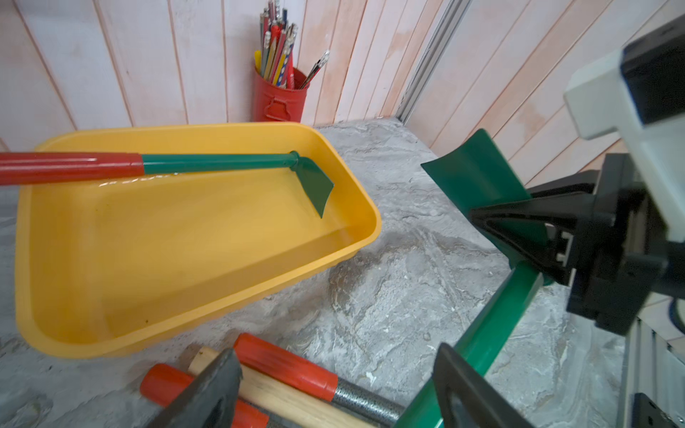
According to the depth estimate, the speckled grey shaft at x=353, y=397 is 243 mm from the camera.
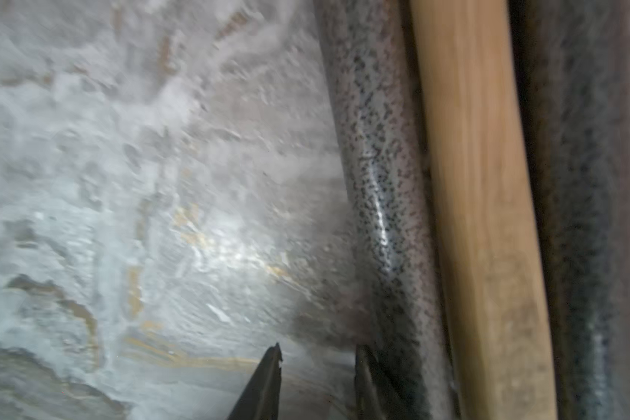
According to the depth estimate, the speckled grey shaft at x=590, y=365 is 66 mm from the camera.
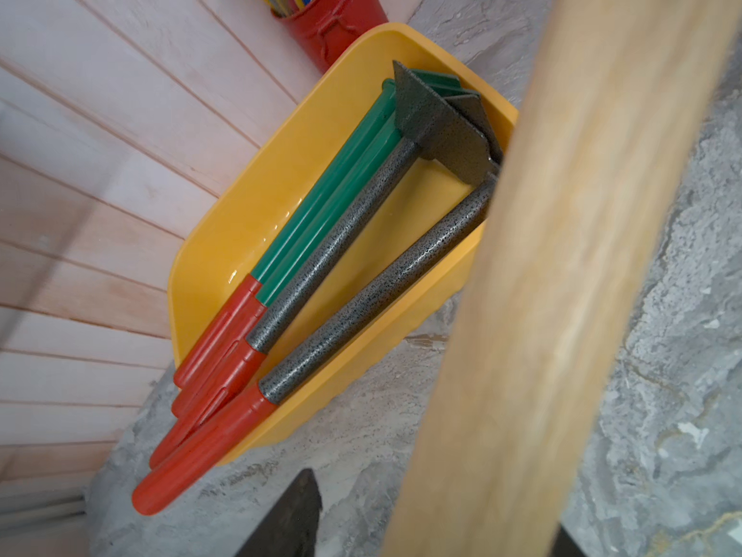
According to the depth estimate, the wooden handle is 49 mm from the camera.
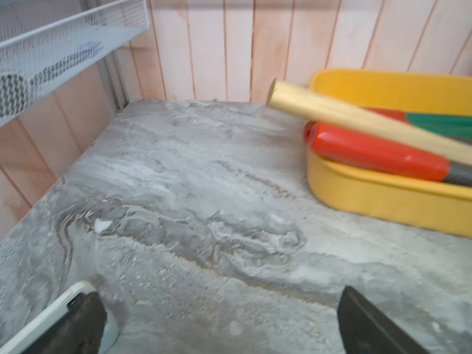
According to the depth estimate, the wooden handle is 207 mm from the camera.
